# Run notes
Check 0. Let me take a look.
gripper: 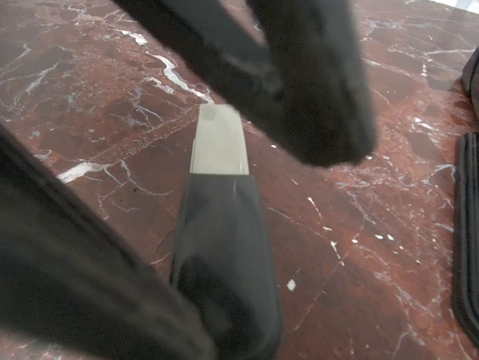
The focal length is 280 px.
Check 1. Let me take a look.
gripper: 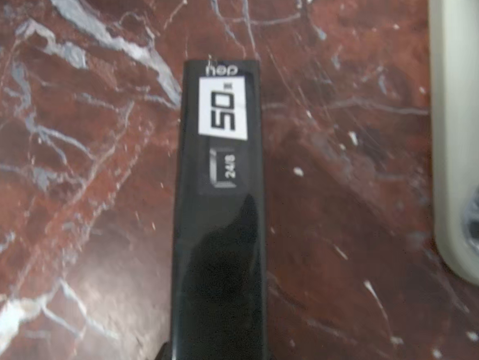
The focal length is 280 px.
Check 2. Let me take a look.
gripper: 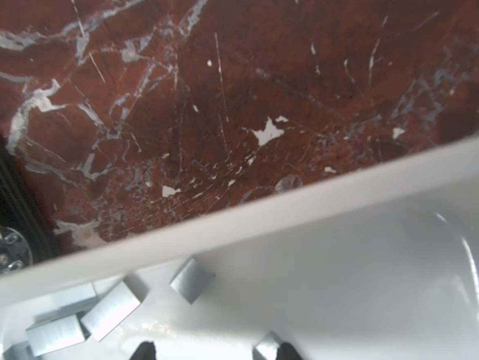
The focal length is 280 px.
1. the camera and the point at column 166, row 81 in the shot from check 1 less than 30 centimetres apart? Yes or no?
yes
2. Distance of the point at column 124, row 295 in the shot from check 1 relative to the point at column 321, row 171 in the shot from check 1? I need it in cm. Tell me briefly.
9.2 centimetres
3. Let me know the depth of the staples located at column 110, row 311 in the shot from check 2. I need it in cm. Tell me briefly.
Maybe 11.3 centimetres.
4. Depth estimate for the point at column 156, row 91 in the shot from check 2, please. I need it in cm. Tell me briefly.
The depth is 12.3 centimetres.
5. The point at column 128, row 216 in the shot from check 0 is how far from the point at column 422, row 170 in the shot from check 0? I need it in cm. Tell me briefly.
Roughly 19.3 centimetres in a straight line.
